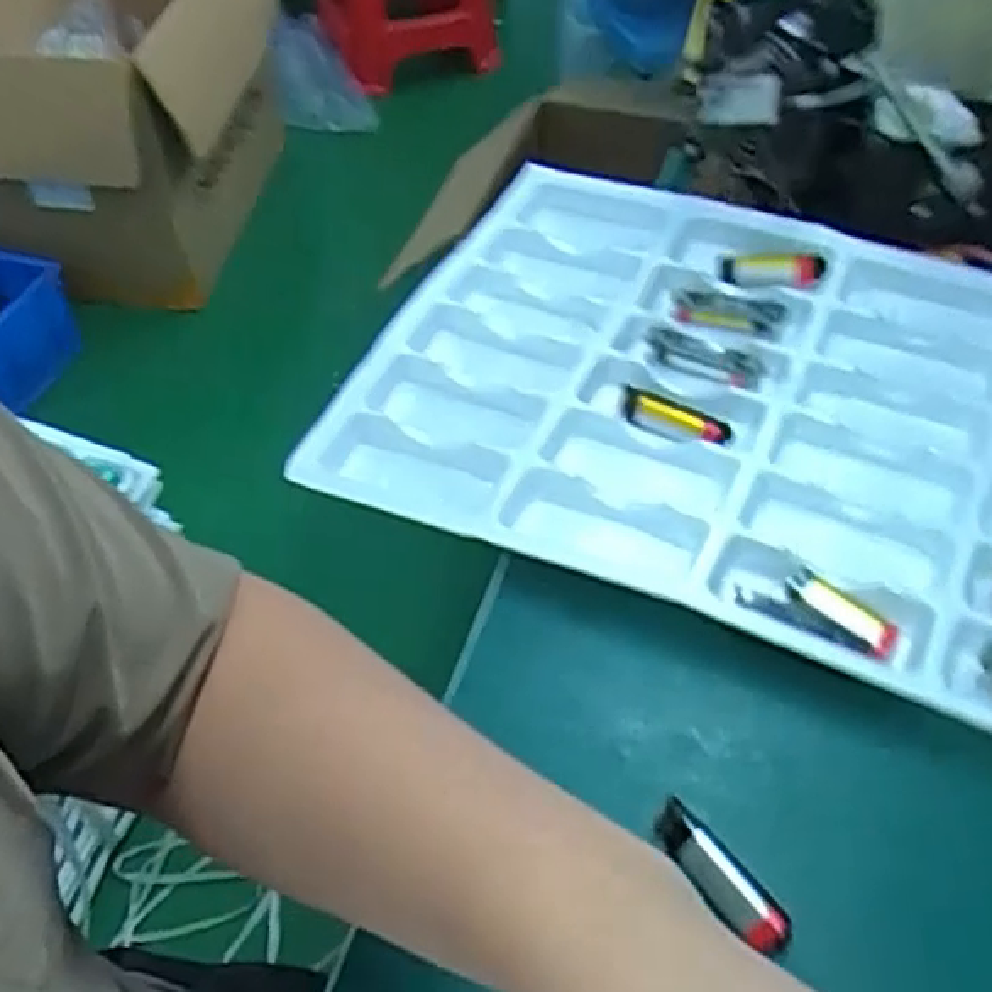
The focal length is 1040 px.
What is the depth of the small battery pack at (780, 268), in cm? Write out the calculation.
Endpoints: (719, 270), (826, 270)
True size ≈ 6.6 cm
Size in the image = 826 - 719 = 107 px
Depth = focal length · true size / size in the image = 1040 · 6.6 / 107 = 64.1 cm
